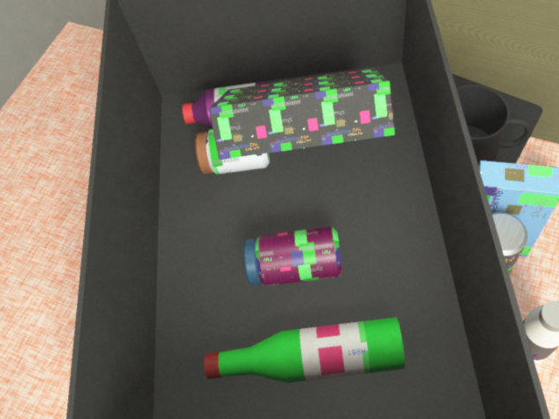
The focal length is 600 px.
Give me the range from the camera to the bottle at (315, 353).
Approximately 67.6 centimetres.
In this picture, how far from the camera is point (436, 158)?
Its depth is about 76.5 centimetres.
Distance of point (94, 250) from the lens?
I'd say 61.5 centimetres.
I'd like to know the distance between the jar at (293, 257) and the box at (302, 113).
Somewhere around 18.1 centimetres.
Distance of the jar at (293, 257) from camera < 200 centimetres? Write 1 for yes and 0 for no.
1
